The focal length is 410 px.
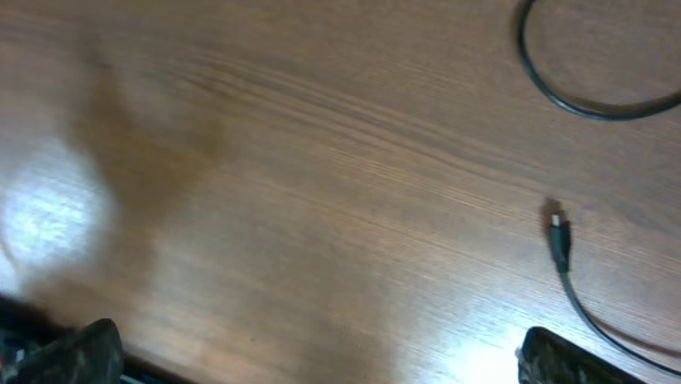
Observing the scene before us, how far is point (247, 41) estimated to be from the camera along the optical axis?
37.7cm

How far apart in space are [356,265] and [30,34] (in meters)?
0.414

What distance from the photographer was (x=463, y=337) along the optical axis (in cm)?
38.5

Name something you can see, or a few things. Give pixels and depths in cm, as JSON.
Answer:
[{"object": "plug", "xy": [560, 233], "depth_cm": 35.0}]

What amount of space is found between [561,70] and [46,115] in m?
0.504

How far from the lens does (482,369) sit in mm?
387

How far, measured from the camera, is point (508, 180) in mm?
356

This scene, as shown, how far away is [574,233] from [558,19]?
17.4 cm

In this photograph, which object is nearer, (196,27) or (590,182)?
(590,182)

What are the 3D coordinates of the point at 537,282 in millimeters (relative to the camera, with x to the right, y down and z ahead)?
(174, 80, 365)

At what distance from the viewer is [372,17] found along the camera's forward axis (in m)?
0.354

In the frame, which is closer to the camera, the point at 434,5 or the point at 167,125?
the point at 434,5

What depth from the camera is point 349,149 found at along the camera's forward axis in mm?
376

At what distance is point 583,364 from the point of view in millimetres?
76

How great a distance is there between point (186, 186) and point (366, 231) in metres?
0.188

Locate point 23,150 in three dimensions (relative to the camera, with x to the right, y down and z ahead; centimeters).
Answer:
(-35.5, -4.6, 44.1)

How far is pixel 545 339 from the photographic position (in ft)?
0.288

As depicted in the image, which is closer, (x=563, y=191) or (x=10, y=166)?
(x=563, y=191)
